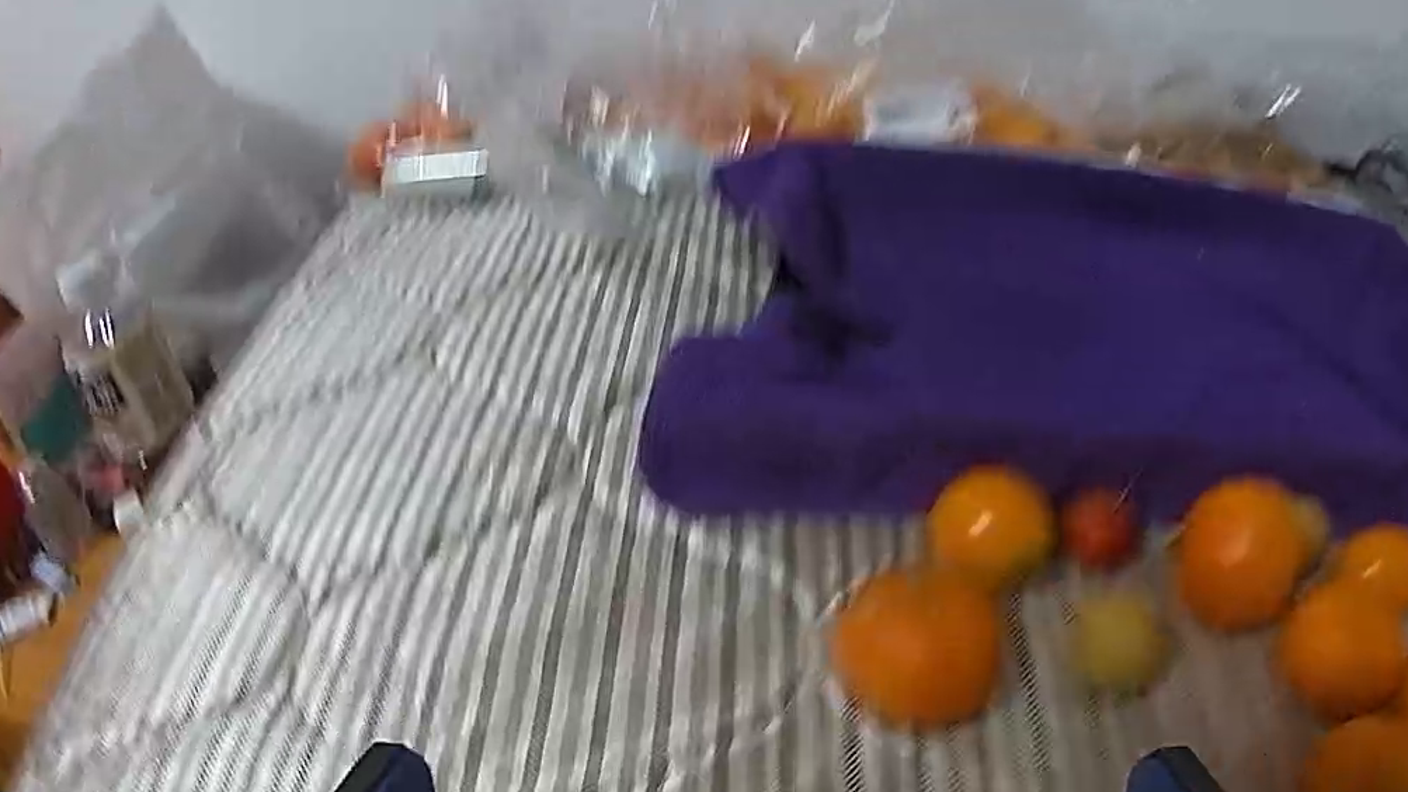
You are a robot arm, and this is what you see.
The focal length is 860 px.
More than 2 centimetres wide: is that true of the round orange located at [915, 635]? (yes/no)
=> Yes.
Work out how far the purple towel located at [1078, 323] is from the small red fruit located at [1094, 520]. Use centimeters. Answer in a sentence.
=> It's about 12.3 centimetres.
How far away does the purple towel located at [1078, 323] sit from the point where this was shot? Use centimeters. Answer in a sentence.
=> It's roughly 33.0 centimetres from the lens.
